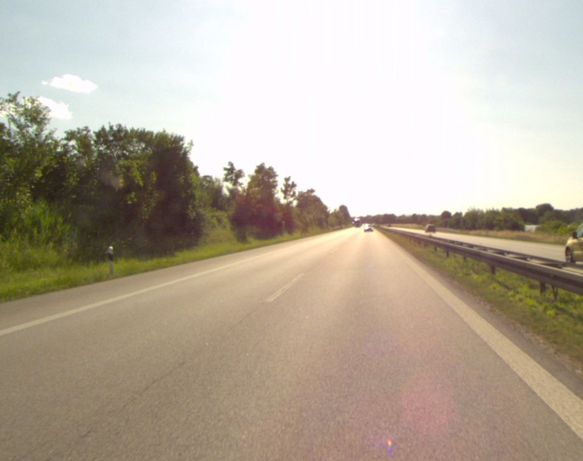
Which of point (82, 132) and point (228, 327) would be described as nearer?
point (228, 327)

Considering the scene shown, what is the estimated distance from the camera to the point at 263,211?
2299 inches

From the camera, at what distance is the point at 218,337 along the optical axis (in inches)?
314

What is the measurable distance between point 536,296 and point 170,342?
7.22m

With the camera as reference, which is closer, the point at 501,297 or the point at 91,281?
the point at 501,297

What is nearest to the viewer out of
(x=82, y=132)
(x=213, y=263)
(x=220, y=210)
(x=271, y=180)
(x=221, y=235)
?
(x=213, y=263)

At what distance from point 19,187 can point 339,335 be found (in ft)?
60.3

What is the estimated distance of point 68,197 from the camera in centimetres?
3045

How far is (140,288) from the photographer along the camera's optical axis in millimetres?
15309

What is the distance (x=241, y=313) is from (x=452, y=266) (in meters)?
9.11

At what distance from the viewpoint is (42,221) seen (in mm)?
21976

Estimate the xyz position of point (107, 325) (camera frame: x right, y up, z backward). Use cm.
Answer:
(-315, -168, -961)

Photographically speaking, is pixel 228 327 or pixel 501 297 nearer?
pixel 228 327

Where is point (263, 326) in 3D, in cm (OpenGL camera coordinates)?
(-39, -160, -866)

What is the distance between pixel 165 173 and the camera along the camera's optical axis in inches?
1316

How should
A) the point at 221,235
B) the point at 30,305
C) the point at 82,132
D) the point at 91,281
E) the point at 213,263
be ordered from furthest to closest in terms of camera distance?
the point at 221,235, the point at 82,132, the point at 213,263, the point at 91,281, the point at 30,305

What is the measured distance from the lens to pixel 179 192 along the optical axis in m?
32.5

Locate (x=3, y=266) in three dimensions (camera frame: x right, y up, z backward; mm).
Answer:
(-8945, -1153, -17815)

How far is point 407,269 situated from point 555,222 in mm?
60576

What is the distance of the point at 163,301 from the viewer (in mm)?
12302

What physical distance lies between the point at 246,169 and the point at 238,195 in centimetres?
889

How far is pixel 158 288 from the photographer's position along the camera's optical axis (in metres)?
14.8

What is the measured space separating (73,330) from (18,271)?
36.7ft
